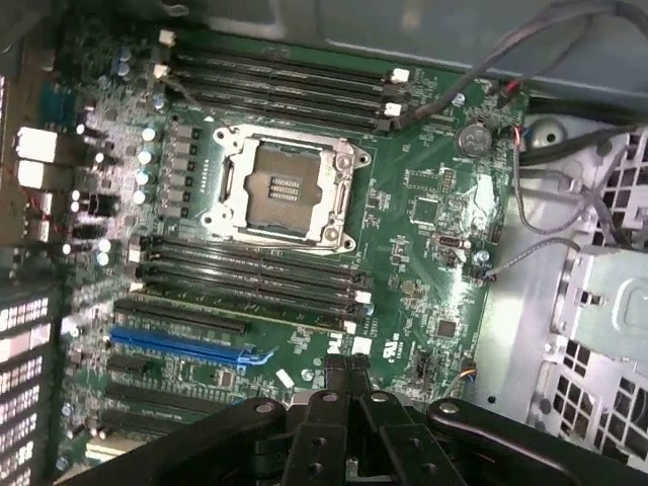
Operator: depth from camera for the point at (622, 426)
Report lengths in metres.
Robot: That's 0.216 m.
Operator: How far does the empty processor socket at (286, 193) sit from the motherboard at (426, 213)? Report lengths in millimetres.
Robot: I'd say 93 mm.
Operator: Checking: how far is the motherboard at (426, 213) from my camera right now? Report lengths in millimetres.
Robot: The camera is 263 mm from the motherboard at (426, 213).
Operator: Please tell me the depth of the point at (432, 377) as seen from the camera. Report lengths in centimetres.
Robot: The camera is 27.2 cm from the point at (432, 377).
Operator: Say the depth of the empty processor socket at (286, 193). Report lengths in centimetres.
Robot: It's roughly 26.3 cm from the lens.
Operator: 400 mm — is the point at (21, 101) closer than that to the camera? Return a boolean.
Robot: True
